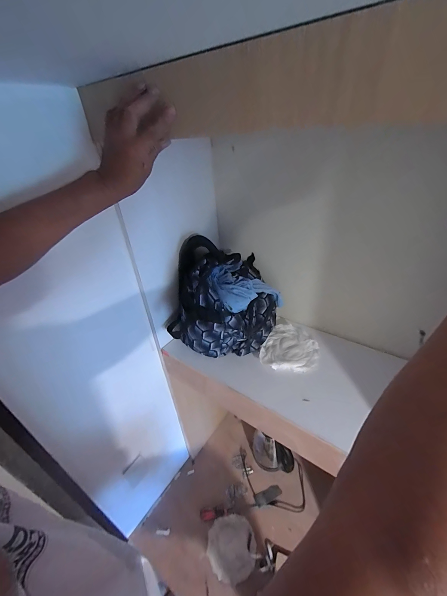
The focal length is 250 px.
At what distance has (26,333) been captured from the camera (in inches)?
18.69

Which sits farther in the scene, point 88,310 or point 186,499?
point 186,499

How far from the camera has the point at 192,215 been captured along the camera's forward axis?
0.64 meters

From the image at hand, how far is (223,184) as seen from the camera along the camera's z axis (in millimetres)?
671

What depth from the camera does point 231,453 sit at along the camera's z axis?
3.769ft

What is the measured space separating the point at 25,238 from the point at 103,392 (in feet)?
1.50

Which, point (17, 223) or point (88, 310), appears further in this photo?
point (88, 310)

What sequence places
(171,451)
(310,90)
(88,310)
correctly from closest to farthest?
(310,90), (88,310), (171,451)

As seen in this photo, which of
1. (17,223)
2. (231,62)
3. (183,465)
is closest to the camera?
(231,62)

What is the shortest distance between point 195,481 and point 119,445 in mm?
498

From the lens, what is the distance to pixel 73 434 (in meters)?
0.62

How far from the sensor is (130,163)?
37.5cm

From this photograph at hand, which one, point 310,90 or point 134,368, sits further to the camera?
point 134,368

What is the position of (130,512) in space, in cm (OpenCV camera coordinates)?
(-31.8, 73.1, 86.4)

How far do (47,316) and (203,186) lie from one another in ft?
1.47

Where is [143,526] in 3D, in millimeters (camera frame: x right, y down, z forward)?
(-310, 887, 985)

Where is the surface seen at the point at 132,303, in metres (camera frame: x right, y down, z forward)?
(-0.233, 0.014, 0.647)

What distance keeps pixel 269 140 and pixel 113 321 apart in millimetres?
555

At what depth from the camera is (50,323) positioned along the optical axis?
0.51 m

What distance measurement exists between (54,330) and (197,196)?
1.432 ft

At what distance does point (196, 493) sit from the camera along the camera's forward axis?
1.06 meters

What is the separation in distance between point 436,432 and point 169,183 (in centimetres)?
53.5

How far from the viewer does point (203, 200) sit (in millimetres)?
651
